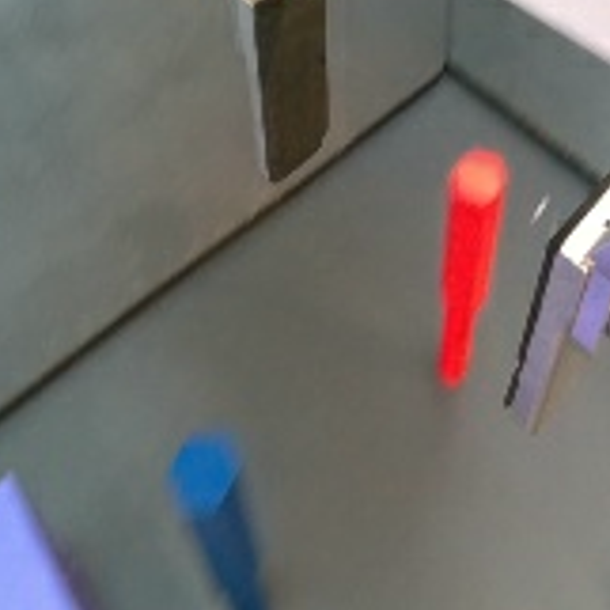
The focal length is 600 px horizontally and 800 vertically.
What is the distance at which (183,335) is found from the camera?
13.78 inches

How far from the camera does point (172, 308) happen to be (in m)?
0.362

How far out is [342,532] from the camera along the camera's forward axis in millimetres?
280

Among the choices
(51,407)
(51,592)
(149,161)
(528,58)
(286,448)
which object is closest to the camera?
(51,592)

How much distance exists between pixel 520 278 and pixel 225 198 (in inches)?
7.26

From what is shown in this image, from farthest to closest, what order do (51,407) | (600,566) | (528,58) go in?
1. (528,58)
2. (51,407)
3. (600,566)

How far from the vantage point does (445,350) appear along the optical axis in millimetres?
307

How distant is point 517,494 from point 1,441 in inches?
10.55

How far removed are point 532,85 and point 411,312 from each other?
168 mm

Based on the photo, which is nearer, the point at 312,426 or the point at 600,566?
the point at 600,566

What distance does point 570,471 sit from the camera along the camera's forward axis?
0.284 meters

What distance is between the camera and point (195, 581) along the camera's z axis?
0.900 feet

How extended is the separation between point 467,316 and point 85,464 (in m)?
0.202

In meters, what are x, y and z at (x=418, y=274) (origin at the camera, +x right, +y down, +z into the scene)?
(0.069, -0.014, 0.360)

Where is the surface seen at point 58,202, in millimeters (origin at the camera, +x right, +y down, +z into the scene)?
(-132, -40, 338)

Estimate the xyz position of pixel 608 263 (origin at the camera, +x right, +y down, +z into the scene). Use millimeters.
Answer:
(53, -6, 100)

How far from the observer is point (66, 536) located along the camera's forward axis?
293mm

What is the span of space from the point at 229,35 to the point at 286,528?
0.748 feet

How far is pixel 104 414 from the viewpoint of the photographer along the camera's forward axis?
32.7cm

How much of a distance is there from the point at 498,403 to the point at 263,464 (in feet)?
0.415

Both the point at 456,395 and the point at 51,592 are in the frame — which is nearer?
the point at 51,592

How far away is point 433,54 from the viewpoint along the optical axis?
0.450m
